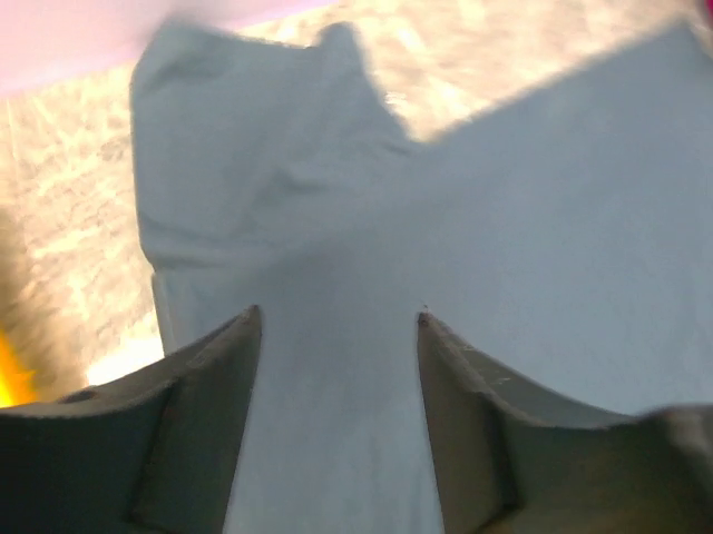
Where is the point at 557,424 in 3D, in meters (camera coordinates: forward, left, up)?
(0.061, -0.028, -0.022)

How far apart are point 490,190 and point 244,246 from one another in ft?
0.693

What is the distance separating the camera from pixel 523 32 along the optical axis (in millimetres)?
404

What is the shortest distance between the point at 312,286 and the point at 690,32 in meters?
0.497

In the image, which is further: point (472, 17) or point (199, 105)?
point (472, 17)

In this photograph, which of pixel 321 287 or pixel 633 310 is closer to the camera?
pixel 321 287

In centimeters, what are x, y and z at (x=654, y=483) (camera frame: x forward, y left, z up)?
(3.6, -2.5, -1.8)

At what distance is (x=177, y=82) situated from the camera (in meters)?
0.305

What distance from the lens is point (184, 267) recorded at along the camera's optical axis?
0.291m

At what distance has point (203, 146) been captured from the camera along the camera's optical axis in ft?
1.006

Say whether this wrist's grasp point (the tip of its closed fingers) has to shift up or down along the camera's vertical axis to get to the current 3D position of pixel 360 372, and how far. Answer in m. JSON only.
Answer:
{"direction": "down", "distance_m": 0.058}

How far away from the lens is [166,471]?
0.251ft

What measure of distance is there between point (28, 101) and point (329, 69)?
0.207 metres

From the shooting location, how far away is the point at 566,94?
0.407m

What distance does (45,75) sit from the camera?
284 millimetres

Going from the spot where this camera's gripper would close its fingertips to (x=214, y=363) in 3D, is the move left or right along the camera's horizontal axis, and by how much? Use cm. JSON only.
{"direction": "left", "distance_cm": 2.7}

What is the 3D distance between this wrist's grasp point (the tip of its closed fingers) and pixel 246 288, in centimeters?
17.0

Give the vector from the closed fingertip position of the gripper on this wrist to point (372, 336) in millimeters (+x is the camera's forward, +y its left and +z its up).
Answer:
(180, -19, -33)

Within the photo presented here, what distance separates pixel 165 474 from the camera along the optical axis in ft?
0.251

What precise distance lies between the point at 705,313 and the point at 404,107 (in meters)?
0.365

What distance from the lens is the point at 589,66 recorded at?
0.419m

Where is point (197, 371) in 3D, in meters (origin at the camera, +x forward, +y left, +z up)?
(0.091, 0.033, -0.021)

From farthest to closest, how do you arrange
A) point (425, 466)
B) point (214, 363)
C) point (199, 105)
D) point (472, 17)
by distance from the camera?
point (472, 17)
point (425, 466)
point (199, 105)
point (214, 363)

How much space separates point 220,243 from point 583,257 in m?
0.316

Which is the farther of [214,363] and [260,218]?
[260,218]

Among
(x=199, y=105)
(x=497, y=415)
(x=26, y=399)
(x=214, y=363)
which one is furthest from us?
(x=199, y=105)

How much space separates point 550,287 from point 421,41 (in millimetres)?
241
